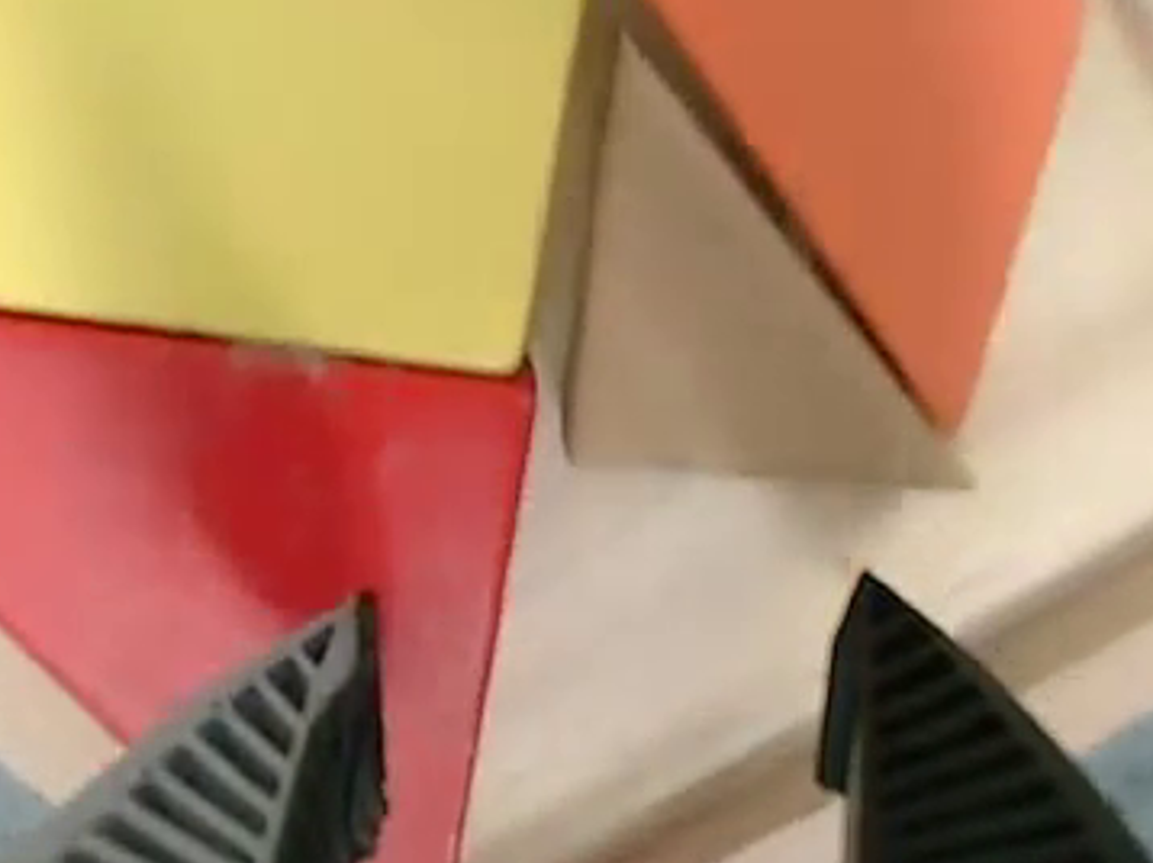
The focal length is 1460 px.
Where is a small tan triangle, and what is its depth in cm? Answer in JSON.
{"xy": [716, 359], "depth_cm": 11.3}
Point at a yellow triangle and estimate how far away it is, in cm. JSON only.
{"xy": [230, 75], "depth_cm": 10.1}
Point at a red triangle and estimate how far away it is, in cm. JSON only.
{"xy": [143, 500], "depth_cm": 11.8}
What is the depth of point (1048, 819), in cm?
9.5
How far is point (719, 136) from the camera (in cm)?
10.4
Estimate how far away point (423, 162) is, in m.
0.10
